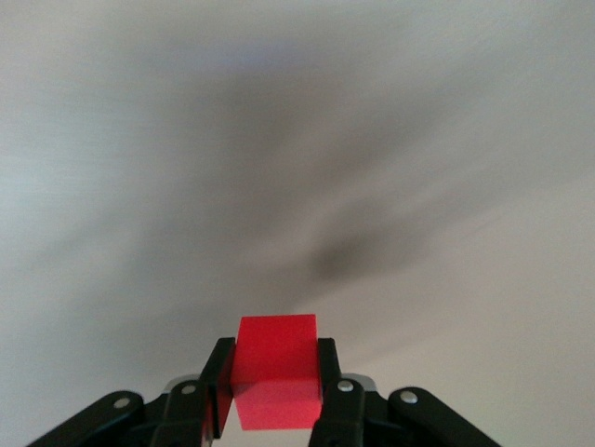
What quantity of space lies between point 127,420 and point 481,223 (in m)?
0.190

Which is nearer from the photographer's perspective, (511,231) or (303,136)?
(303,136)

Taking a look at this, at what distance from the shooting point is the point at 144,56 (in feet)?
0.508

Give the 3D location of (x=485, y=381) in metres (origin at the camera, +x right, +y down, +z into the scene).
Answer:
(0.145, 0.122, 0.278)

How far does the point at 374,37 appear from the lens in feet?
0.498

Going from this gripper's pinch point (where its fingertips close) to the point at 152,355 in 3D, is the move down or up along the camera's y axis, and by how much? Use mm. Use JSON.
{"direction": "down", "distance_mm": 34}

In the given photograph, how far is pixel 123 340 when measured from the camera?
24.9 cm

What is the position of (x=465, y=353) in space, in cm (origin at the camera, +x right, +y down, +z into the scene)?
(12.0, 9.3, 26.0)

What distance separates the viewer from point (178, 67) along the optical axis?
157 millimetres

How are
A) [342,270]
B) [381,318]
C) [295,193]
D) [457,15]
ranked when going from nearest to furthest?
[457,15]
[295,193]
[342,270]
[381,318]

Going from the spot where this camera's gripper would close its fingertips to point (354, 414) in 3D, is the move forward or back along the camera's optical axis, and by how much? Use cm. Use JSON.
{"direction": "back", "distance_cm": 6.4}

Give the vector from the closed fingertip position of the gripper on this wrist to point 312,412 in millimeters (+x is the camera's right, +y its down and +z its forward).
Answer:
(16, 20, -12)

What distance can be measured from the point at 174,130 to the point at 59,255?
0.110 metres

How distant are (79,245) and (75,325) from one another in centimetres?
7.0

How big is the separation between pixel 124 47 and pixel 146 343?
190 millimetres

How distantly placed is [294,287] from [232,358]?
0.081 metres

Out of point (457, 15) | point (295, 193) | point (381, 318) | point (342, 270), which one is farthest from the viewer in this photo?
point (381, 318)

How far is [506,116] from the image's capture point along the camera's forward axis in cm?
17.0

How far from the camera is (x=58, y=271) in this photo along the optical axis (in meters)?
0.217

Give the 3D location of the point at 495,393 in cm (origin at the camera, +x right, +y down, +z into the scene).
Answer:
(15.7, 13.5, 28.6)

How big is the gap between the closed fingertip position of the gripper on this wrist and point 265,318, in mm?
18

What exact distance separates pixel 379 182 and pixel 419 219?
0.034 metres

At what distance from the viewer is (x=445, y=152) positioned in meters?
0.179

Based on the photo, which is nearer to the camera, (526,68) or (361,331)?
(526,68)

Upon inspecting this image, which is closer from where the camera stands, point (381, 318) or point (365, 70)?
point (365, 70)

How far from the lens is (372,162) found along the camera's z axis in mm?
182

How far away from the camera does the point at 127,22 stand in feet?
0.486
